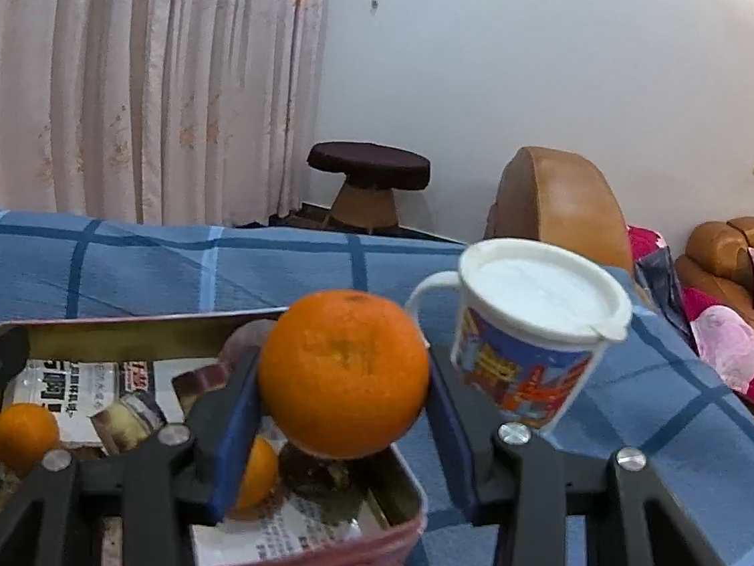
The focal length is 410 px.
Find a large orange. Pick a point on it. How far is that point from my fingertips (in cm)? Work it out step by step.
Where the fingertips would meet: at (343, 366), depth: about 12.9 cm
Large orange: at (343, 362), depth: about 9.4 cm
Forward = object depth - fingertip depth = 9.4 - 12.9 = -3.5 cm
Right of the fingertips: about 0.0 cm
Down from the fingertips: about -1.1 cm
Straight-line distance = sqrt(forward^2 + right^2 + down^2) = sqrt((-3.5)^2 + 0.0^2 + (-1.1)^2) = 3.7 cm
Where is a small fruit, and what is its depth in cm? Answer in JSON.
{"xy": [261, 470], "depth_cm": 15.2}
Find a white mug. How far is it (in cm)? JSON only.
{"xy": [540, 314], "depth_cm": 17.2}
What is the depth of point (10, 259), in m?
0.247
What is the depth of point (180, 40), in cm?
133.6
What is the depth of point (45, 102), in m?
0.920
